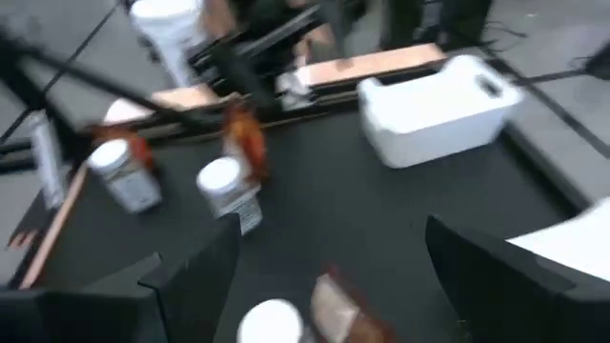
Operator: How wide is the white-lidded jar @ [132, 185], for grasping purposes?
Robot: 54 millimetres.
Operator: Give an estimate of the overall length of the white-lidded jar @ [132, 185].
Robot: 111 millimetres.
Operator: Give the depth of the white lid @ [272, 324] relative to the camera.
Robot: 241 millimetres.
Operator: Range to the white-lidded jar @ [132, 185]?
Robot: 430 millimetres.
